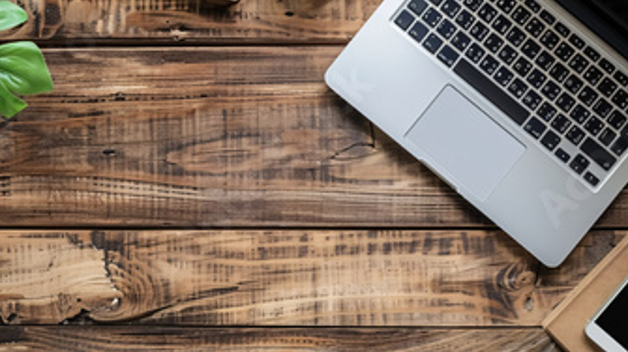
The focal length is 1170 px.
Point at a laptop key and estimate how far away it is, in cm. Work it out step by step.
Location: (492, 92)
Edge pixels: (458, 62), (525, 118)
Size in the image = √((525 - 458)² + (118 - 62)²) = 87 px
Actual size ≈ 9.2 cm
Depth = focal length · actual size / size in the image = 1170 · 9.2 / 87 = 123.7 cm
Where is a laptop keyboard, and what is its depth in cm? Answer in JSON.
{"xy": [527, 62], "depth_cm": 123.1}
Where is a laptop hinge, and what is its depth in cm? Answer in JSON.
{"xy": [585, 14], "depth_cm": 122.1}
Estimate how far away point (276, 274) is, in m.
1.260
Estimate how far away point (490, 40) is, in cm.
123.3
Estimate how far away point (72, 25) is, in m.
1.278
